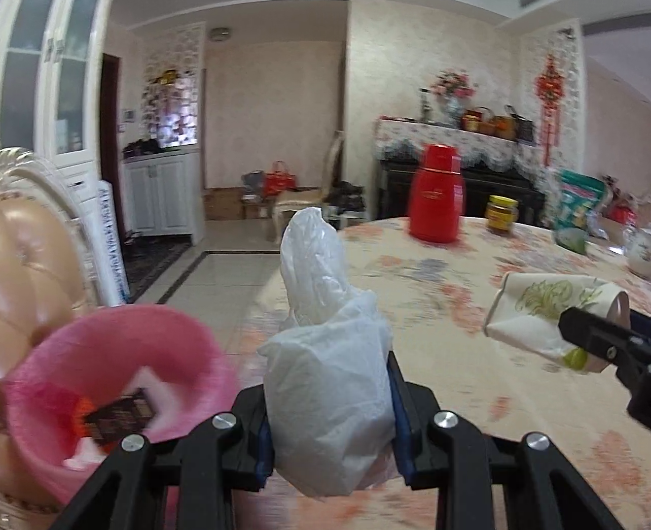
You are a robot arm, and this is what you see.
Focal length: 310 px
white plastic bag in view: Yes
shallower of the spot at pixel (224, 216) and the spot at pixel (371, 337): The spot at pixel (371, 337)
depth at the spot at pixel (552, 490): 0.041 m
